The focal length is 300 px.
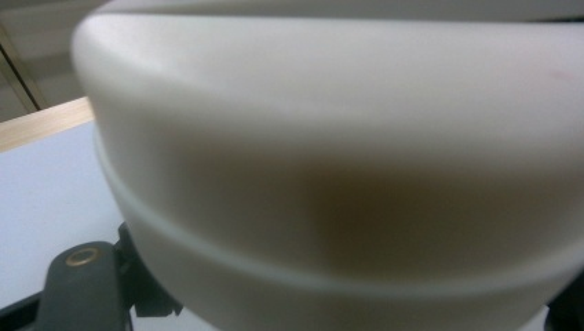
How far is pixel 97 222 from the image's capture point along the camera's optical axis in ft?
0.514

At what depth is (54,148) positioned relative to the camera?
206 mm

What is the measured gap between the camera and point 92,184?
0.179 metres

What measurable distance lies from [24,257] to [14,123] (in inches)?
7.97

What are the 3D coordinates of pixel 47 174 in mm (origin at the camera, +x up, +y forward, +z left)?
(-5, 185, 153)

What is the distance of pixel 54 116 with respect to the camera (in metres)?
0.284

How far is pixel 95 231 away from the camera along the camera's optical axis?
15.2cm

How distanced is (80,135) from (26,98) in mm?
1192

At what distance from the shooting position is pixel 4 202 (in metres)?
0.167

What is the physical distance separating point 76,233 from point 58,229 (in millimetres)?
11

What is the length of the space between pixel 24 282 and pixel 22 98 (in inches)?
50.90

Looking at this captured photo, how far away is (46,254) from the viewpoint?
0.141 metres

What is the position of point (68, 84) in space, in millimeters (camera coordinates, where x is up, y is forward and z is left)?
(316, 1156, 874)

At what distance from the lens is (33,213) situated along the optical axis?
161 millimetres

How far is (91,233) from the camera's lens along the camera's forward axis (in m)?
0.151

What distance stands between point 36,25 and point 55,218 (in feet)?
4.104

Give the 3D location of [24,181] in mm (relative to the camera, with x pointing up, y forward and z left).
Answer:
(-9, 180, 163)

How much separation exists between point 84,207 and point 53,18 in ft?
4.143
